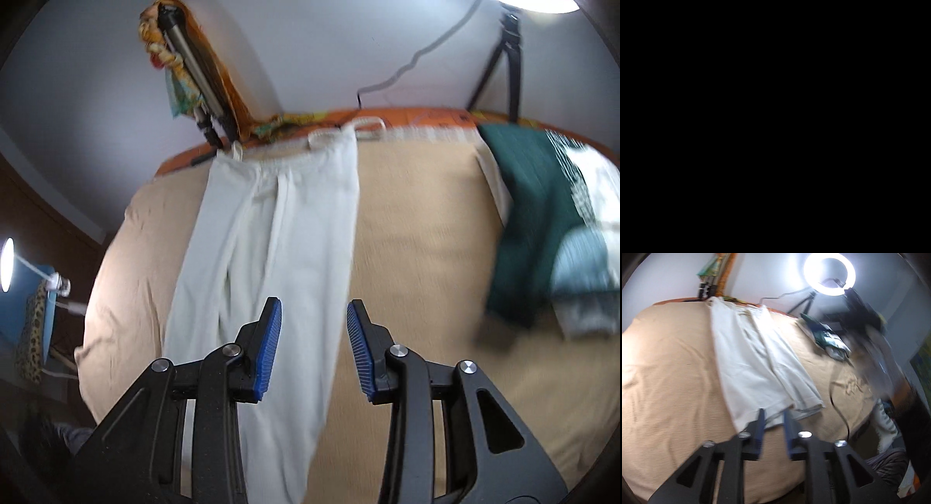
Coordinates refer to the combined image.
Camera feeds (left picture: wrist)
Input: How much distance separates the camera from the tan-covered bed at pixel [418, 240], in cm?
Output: The distance from the camera to the tan-covered bed at pixel [418, 240] is 21.2 cm.
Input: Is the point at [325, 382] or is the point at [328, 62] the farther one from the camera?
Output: As for the point at [325, 382] and the point at [328, 62], the farther away is the point at [328, 62].
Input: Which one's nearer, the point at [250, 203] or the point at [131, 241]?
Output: Between the point at [250, 203] and the point at [131, 241], the one that comes first in depth is the point at [250, 203].
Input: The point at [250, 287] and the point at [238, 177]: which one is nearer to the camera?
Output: The nearer to the camera, of the point at [250, 287] and the point at [238, 177], is the point at [250, 287].
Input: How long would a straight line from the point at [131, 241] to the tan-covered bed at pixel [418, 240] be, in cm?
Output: The straight-line distance between the point at [131, 241] and the tan-covered bed at pixel [418, 240] is 48.9 cm.
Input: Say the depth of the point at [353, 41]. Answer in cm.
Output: Looking through the camera, the point at [353, 41] is about 24.9 cm away.
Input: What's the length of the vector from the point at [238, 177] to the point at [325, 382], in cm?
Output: The 3D distance between the point at [238, 177] and the point at [325, 382] comes to 29.1 cm.
